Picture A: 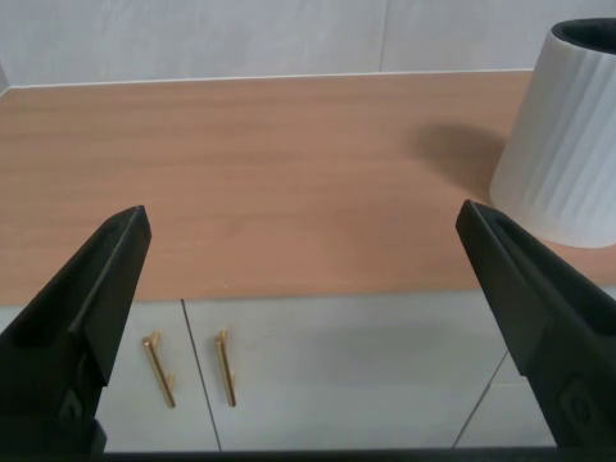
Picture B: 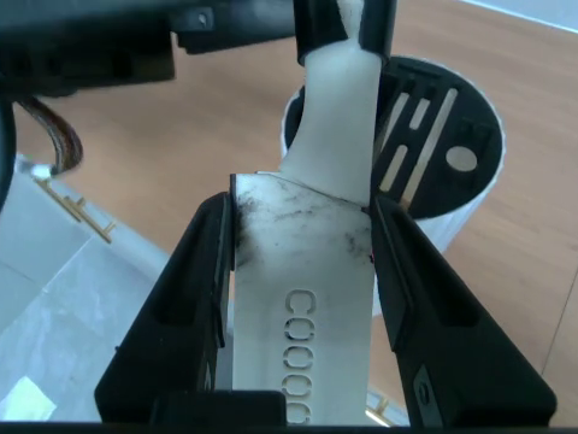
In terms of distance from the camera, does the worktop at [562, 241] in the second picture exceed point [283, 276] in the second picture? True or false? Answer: True.
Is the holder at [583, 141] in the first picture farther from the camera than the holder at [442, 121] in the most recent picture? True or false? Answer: True.
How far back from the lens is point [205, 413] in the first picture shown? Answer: 575 mm.
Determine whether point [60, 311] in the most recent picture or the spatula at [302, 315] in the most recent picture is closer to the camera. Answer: The spatula at [302, 315] in the most recent picture.
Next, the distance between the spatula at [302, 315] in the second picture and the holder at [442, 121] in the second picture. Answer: 189 mm.
